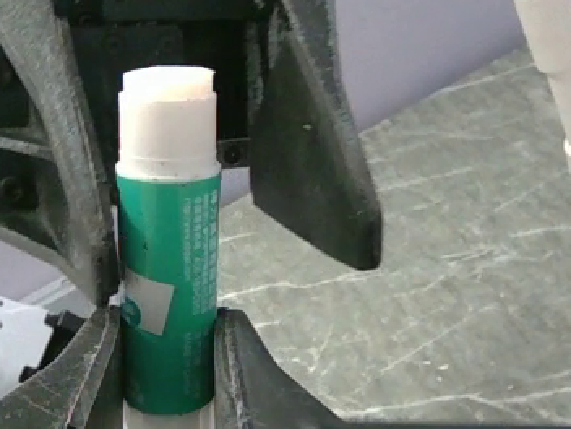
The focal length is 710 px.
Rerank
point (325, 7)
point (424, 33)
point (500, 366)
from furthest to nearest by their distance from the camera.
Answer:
1. point (424, 33)
2. point (500, 366)
3. point (325, 7)

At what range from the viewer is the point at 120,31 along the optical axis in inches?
7.29

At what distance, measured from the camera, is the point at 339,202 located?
0.490ft

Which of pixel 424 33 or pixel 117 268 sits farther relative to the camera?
pixel 424 33

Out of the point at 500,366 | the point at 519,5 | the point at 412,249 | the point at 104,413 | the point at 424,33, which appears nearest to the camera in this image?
the point at 104,413

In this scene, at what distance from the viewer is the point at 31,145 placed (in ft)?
0.54

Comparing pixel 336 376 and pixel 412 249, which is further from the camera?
pixel 412 249

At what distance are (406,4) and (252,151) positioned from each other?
0.57 m

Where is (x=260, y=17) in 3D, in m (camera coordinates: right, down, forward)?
(-0.007, -0.051, 0.186)

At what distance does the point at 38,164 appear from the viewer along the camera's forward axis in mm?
172

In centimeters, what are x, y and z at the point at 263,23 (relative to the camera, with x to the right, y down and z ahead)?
(-0.6, -4.9, 18.4)

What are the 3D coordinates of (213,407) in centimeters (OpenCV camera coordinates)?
(-0.9, 2.5, 8.9)

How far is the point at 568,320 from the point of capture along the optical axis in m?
0.51

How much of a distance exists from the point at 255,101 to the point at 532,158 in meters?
0.48

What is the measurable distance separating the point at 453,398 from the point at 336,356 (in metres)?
0.10

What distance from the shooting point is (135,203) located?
0.12 m

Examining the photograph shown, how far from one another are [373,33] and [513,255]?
11.02 inches

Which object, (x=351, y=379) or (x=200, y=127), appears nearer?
(x=200, y=127)

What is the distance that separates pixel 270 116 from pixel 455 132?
1.787 feet

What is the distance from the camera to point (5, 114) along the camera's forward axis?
0.568ft

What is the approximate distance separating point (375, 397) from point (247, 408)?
45.7 cm

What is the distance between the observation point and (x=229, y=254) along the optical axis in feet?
2.36

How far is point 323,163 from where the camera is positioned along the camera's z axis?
0.506ft
